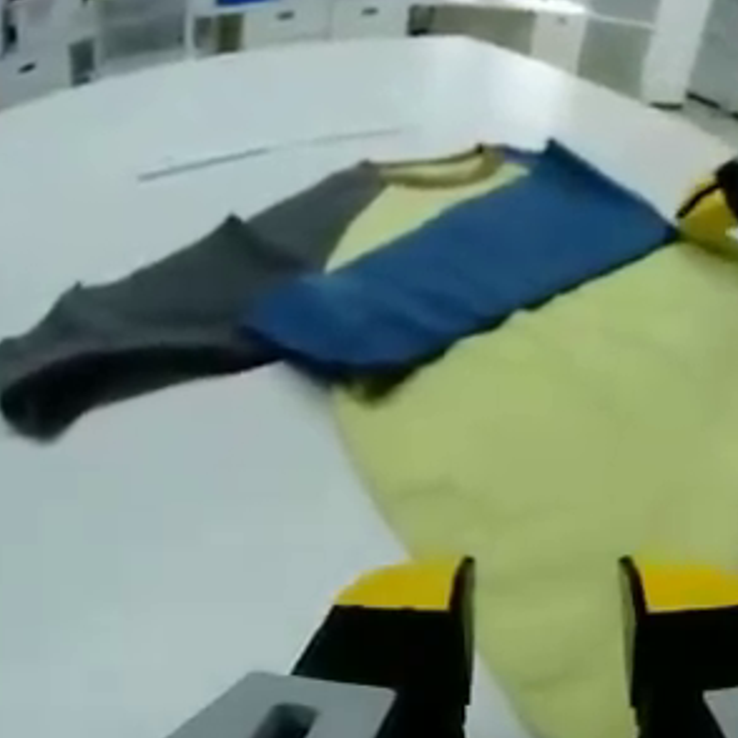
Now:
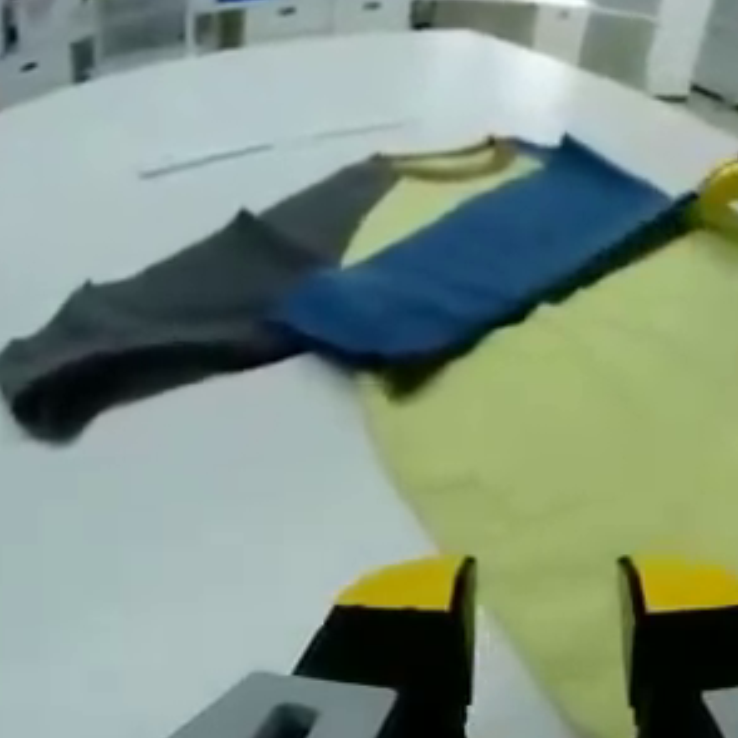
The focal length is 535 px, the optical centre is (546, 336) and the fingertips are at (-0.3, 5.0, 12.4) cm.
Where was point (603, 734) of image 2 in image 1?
out of view
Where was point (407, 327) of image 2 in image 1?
[382, 335]
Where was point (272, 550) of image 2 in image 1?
[248, 553]
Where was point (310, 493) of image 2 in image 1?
[284, 496]
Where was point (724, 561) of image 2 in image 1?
[717, 563]
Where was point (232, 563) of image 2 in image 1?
[210, 565]
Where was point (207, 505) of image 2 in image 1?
[186, 506]
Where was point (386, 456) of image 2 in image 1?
[359, 462]
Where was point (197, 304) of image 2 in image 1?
[182, 309]
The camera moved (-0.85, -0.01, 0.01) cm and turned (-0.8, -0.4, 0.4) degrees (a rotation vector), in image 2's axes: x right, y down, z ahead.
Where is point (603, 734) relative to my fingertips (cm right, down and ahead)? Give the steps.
In image 1: out of view, so can't triangulate
Depth by eye ≈ 13.7 cm
Right of the camera ≈ 1.9 cm
Down from the camera ≈ 12.9 cm
From the fingertips = (right, down, depth) - fingertips = (1.9, 12.9, 13.7) - (-0.3, 5.0, 12.4) = (2.2, 7.9, 1.3) cm
If I closed now, would that point be between the fingertips? no
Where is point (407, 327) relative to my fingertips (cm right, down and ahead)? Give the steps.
In image 1: (382, 335)
Lens distortion: too large to triangulate
Depth by eye ≈ 25.7 cm
Right of the camera = (x - centre x) × depth / focal length = (407 - 546) × 25.7 / 535 = -6.7 cm
Down from the camera = (y - centre y) × depth / focal length = (327 - 336) × 25.7 / 535 = -0.4 cm
From the fingertips = (right, down, depth) - fingertips = (-6.7, -0.4, 25.7) - (-0.3, 5.0, 12.4) = (-6.4, -5.4, 13.3) cm
If I closed now, would that point be between the fingertips? no
